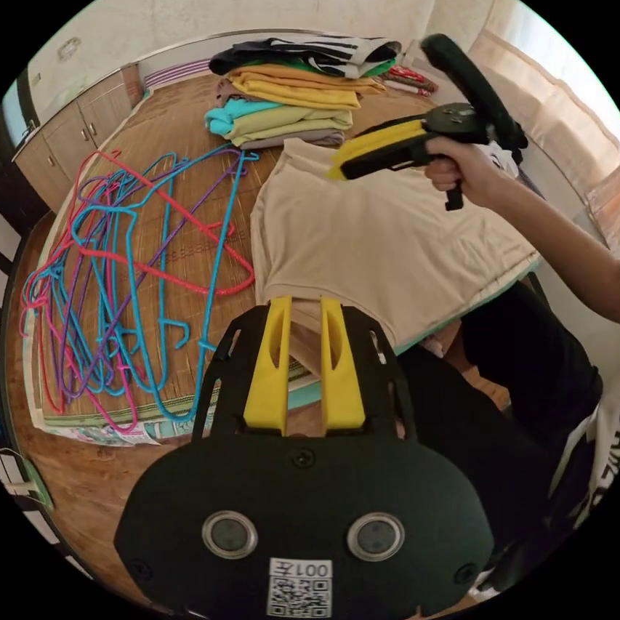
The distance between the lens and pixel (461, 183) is 5.9 inches.
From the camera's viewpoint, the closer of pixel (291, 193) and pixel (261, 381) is pixel (261, 381).
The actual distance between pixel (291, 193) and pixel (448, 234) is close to 9.4 inches.
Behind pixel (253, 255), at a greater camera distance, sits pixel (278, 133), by 2.9 inches.
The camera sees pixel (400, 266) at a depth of 8.8 inches.
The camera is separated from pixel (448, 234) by 10.0 inches.
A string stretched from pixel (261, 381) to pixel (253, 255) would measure 7.0 inches.
